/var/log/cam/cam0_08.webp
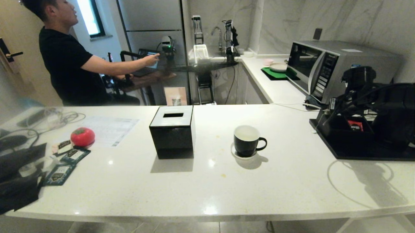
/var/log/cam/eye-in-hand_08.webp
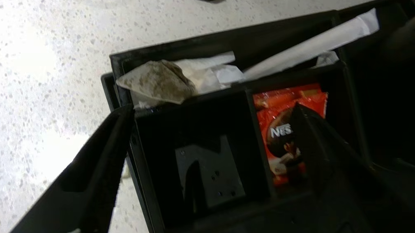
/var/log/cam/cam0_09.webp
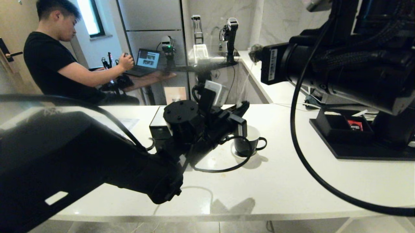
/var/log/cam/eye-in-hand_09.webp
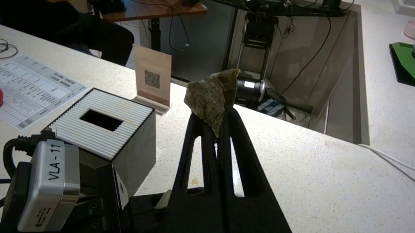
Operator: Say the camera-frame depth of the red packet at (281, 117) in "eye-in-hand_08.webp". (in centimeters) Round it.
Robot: 20 centimeters
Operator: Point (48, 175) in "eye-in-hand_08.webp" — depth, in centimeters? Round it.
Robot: 21 centimeters
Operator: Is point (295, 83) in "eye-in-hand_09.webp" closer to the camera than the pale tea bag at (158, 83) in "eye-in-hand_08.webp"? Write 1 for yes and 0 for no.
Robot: 0
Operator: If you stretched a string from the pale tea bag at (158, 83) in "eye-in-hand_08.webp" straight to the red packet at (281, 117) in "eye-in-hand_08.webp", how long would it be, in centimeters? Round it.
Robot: 10 centimeters
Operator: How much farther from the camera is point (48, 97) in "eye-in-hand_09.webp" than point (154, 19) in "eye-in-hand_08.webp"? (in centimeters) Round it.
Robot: 42 centimeters
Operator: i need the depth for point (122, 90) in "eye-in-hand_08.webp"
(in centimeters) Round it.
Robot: 15 centimeters
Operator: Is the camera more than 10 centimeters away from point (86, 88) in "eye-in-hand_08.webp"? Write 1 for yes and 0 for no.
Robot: 1
